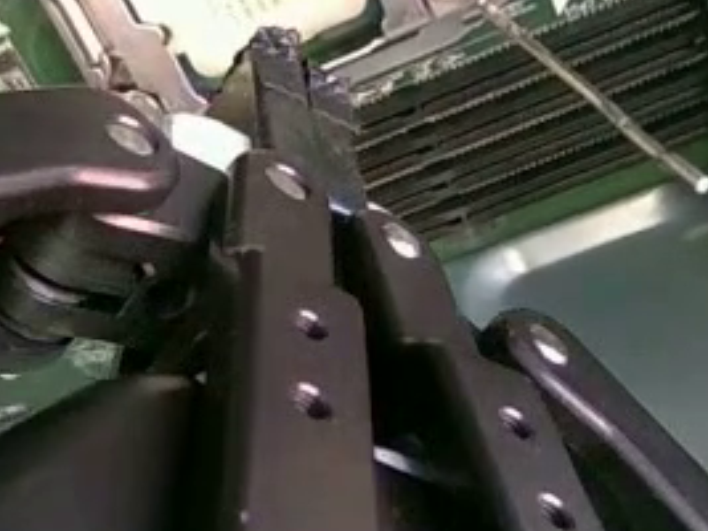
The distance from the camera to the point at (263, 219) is 107mm.
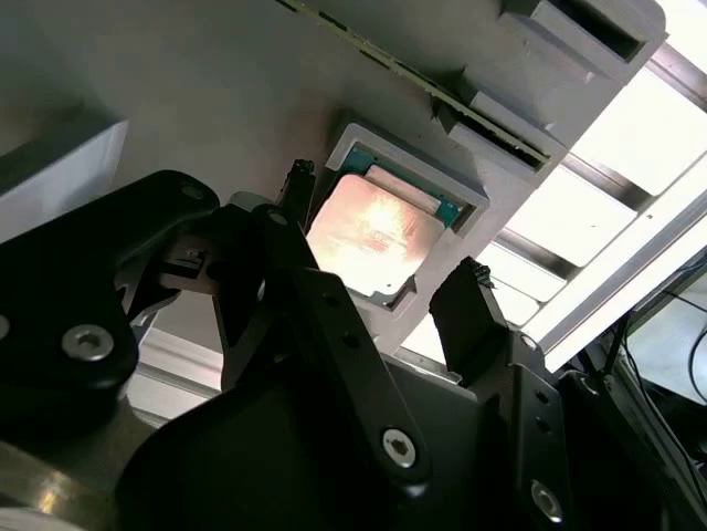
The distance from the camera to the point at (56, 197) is 132mm.
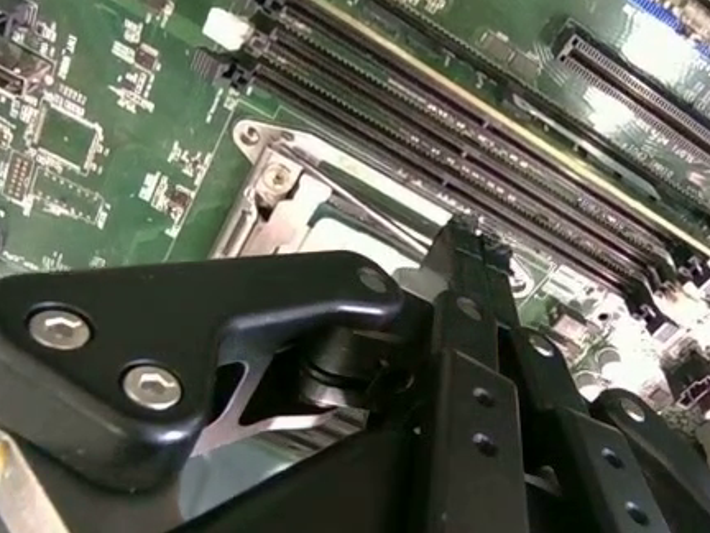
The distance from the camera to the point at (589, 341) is 216mm.
